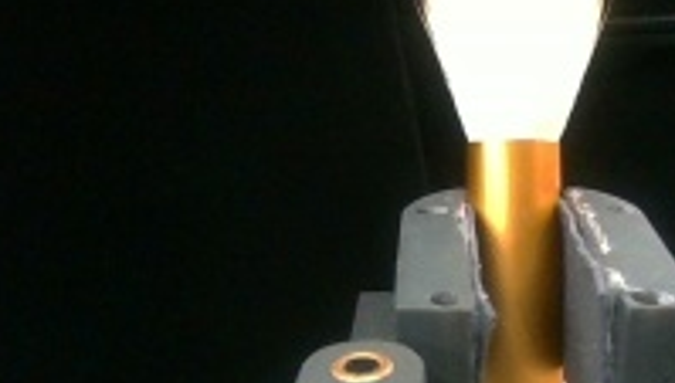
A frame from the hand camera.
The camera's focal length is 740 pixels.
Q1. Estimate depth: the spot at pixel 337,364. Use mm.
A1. I'd say 74mm.

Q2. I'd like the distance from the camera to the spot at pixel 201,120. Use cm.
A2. It's 94.8cm away.

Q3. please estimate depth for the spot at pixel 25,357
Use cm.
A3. 83.8cm.

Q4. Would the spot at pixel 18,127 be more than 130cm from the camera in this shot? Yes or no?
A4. No

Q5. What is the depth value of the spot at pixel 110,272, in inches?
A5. Depth: 34.7in.

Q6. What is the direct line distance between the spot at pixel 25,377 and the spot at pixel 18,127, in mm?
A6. Just about 266mm.

